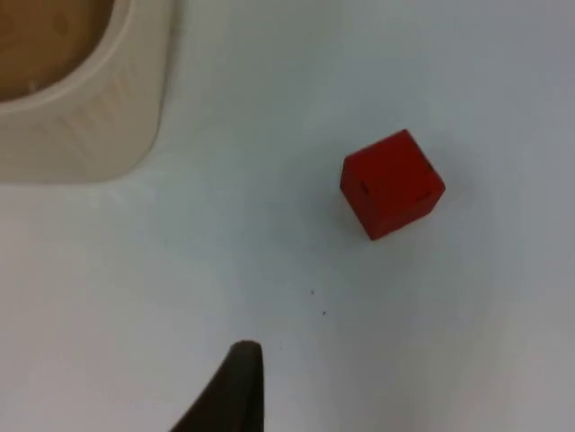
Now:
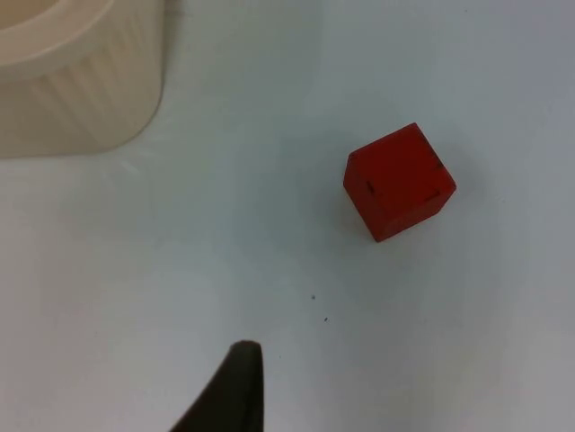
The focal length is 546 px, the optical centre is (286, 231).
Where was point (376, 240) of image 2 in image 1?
[371, 239]
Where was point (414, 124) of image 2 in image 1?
[405, 130]
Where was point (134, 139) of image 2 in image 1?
[141, 147]
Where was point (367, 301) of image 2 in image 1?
[364, 297]
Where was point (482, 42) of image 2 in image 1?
[470, 52]
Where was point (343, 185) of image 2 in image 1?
[340, 189]
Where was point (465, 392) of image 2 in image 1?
[458, 382]
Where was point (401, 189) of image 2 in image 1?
[393, 190]
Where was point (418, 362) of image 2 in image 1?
[412, 353]
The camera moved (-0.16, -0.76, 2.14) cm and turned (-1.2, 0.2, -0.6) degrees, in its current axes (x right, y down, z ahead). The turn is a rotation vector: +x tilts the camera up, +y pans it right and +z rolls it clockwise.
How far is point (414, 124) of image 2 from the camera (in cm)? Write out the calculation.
Match in image 1: (405, 130)
Lens distortion: small
Corrected for the turn = (405, 130) rotated by (1.2, -0.2, 0.6) degrees = (405, 119)
Disparity in x = 405 - 414 = -9 px, too small to triangulate
Estimated depth ~ 34.9 cm
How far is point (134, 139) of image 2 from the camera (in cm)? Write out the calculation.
Match in image 1: (141, 147)
Lens distortion: small
Corrected for the turn = (141, 147) rotated by (1.2, -0.2, 0.6) degrees = (139, 134)
Disparity in x = 139 - 134 = 5 px, too small to triangulate
Estimated depth ~ 40.6 cm
